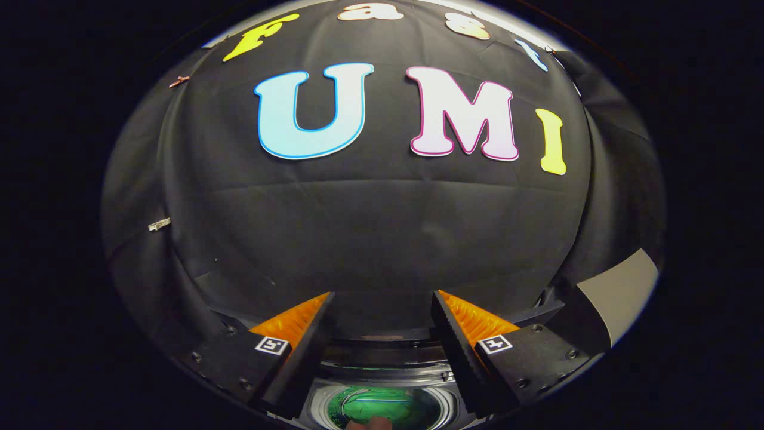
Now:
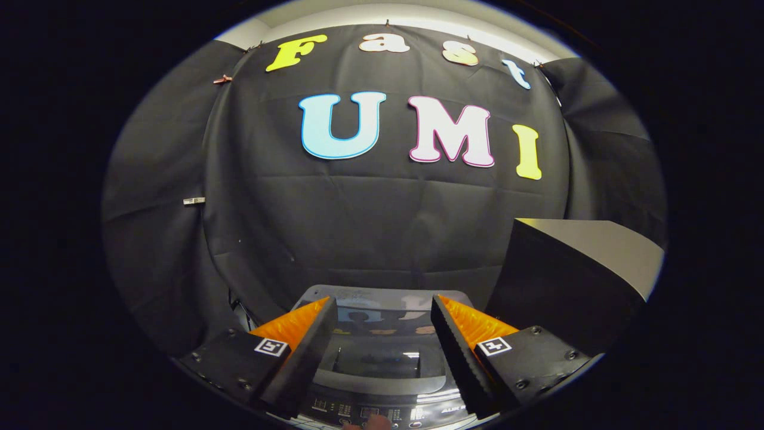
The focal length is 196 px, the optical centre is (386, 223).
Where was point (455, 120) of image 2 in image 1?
[471, 99]
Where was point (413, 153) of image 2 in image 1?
[416, 144]
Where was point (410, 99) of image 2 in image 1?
[409, 70]
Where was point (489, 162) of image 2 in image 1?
[513, 155]
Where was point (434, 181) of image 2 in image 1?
[445, 182]
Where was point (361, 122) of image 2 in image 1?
[339, 104]
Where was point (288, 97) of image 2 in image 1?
[243, 84]
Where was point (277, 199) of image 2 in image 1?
[241, 217]
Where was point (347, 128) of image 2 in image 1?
[319, 114]
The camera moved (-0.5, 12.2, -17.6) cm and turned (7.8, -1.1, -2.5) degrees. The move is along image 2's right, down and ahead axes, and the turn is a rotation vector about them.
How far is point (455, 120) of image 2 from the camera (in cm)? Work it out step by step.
Same point in image 1: (471, 99)
Lens distortion: too large to triangulate
Depth by eye ≈ 62.7 cm
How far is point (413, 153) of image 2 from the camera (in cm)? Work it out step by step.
Same point in image 1: (416, 144)
Lens distortion: too large to triangulate
Depth by eye ≈ 64.4 cm
